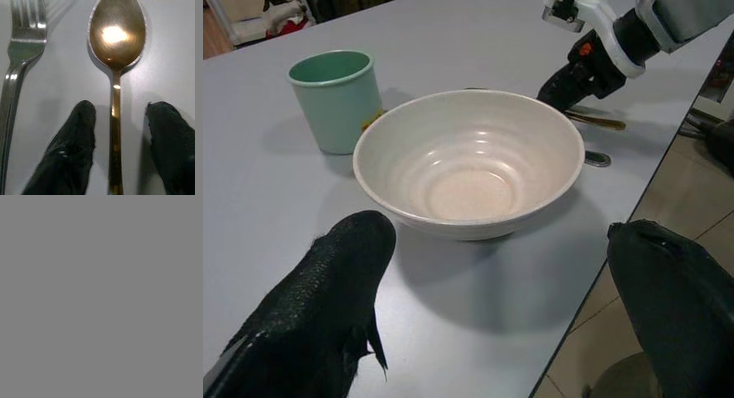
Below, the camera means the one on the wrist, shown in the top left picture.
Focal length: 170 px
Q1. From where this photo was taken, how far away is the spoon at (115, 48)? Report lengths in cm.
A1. 10.8 centimeters

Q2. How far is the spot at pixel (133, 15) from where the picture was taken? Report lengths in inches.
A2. 4.2 inches

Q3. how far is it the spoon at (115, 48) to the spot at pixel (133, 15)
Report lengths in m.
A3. 0.024 meters

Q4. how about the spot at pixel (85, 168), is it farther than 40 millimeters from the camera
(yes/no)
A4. yes

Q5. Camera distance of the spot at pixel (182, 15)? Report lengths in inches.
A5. 4.5 inches

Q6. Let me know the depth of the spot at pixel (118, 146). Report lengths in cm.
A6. 9.5 centimeters

